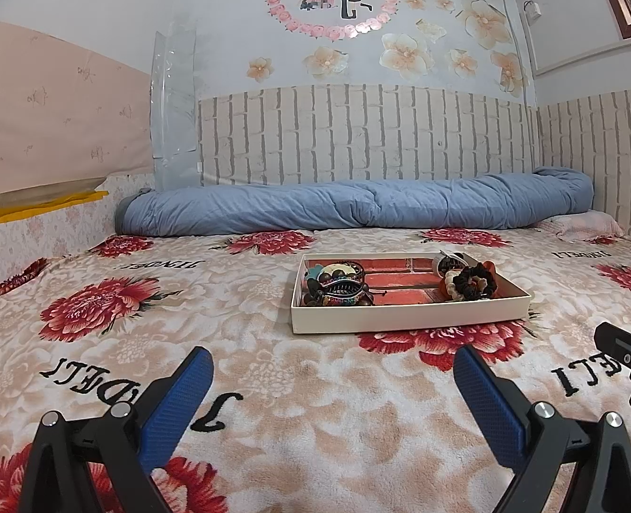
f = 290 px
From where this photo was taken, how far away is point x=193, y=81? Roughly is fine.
123 centimeters

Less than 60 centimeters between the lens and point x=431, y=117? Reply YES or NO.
NO

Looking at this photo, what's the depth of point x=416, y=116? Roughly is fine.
124 centimeters

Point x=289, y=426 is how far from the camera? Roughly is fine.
20 centimeters

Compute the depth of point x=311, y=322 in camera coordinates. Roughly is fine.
34 centimeters

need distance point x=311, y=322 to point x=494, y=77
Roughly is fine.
162 centimeters

